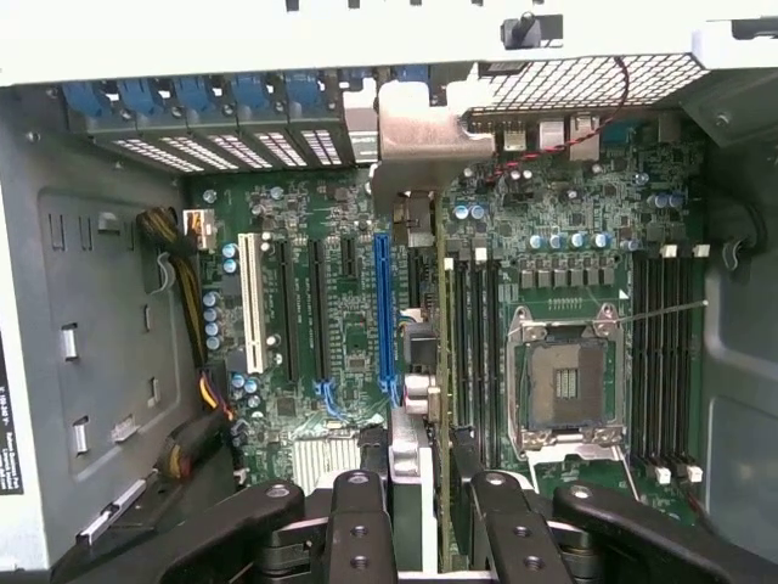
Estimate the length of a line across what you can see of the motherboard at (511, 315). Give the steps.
Physical span ≈ 31.8 cm
Edges: (203, 302), (701, 324)
Apparent span = √((701 − 203)² + (324 − 302)²) = 498 px
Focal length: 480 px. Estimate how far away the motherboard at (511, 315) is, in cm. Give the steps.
Distance = focal length × physical span / apparent span = 480 × 31.8 / 498 = 30.7 cm
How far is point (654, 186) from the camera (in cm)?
30.0
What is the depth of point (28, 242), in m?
0.17
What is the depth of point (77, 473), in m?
0.18
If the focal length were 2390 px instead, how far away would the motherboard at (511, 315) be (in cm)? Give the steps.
Distance = focal length × physical span / apparent span = 2390 × 31.8 / 498 = 152.6 cm
